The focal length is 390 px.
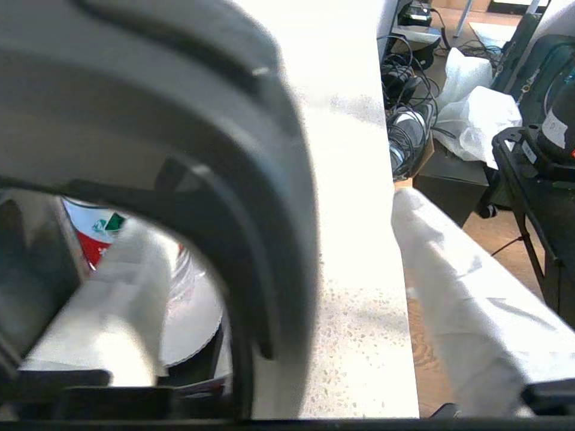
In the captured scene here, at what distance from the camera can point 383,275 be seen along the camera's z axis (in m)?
0.337

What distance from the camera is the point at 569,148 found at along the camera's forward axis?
444 mm

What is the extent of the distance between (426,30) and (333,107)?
2.132 meters

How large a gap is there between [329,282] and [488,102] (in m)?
1.267

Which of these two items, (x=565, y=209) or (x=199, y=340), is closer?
(x=199, y=340)

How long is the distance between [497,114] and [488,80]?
29.3cm

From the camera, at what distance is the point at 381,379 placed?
26.9 cm

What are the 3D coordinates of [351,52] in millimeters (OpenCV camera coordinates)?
(108, -278, 680)

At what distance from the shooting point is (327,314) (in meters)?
0.302

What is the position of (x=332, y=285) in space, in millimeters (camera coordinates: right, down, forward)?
(36, 57, 323)

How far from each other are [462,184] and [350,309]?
1224 mm

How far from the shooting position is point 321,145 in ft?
1.541

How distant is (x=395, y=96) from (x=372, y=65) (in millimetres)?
955

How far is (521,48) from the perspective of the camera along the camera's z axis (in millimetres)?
1423

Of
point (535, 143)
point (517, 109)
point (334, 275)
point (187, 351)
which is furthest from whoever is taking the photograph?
point (517, 109)

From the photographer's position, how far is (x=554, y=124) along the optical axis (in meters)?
0.452

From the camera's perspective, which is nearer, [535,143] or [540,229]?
[540,229]

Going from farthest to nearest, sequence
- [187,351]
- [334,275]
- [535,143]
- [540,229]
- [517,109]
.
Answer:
[517,109] → [535,143] → [540,229] → [334,275] → [187,351]

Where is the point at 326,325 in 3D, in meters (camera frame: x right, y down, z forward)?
(0.029, 0.083, 0.295)

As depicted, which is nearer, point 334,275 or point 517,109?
point 334,275

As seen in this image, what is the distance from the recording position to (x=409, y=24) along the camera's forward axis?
2368 millimetres

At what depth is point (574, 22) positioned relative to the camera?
1.318 m

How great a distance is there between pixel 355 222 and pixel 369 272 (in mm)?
58
